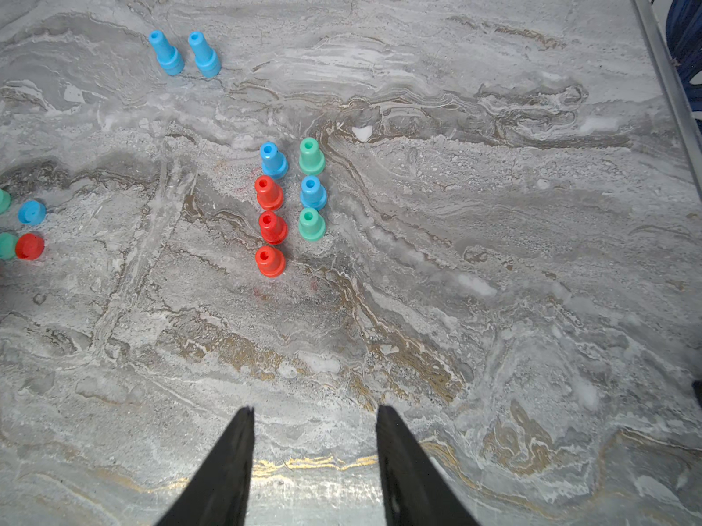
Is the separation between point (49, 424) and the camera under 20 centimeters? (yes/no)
no
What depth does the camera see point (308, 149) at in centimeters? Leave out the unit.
27.0
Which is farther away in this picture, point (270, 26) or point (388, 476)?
point (270, 26)
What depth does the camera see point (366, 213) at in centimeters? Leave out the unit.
29.5
